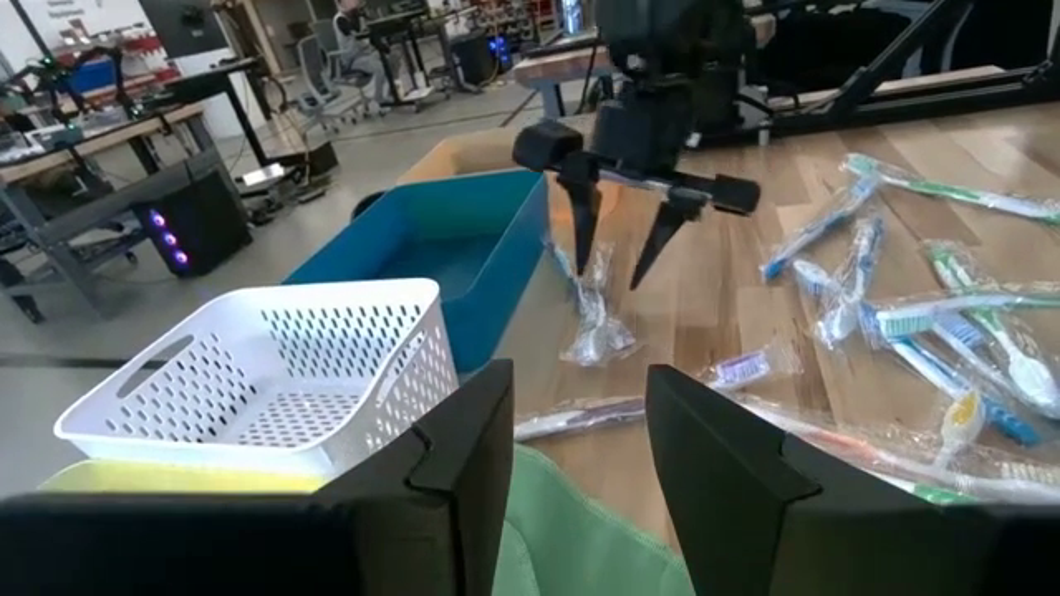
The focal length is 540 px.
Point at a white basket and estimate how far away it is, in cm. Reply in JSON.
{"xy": [307, 370], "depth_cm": 41.7}
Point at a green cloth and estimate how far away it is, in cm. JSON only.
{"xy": [575, 553], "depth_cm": 25.7}
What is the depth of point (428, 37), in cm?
567.2
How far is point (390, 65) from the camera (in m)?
5.56
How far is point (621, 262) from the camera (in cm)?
49.3
